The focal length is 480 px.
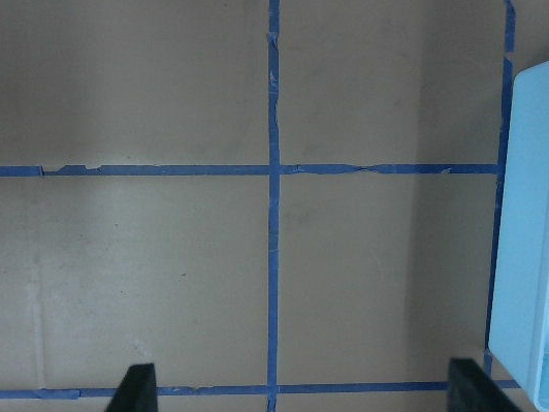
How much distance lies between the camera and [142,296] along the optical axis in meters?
0.499

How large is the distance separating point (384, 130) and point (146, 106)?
0.240 metres

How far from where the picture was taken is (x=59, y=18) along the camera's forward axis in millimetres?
450

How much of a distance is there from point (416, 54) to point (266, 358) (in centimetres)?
35.2

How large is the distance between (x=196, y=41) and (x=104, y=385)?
1.219 feet

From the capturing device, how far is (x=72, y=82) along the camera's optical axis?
1.509 feet

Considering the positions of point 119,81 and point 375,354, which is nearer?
point 119,81

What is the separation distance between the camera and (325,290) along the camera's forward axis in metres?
0.509

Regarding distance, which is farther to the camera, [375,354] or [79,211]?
[375,354]

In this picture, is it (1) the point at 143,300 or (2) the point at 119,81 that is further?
(1) the point at 143,300

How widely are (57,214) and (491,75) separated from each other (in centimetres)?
46.1

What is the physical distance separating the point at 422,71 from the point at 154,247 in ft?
1.067

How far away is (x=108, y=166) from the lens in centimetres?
47.5

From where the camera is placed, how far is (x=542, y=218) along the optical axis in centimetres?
42.5

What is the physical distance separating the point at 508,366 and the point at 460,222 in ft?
0.483

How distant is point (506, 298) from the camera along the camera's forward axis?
486mm

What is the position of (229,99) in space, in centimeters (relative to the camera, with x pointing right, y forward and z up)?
(-4.5, 47.2, 10.6)

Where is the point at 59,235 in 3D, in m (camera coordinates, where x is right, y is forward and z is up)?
(-0.219, 0.483, -0.030)

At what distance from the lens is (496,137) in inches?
19.40

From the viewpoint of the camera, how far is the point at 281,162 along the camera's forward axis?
484 millimetres

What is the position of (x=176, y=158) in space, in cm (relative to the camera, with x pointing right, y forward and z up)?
(-9.8, 47.8, 4.8)
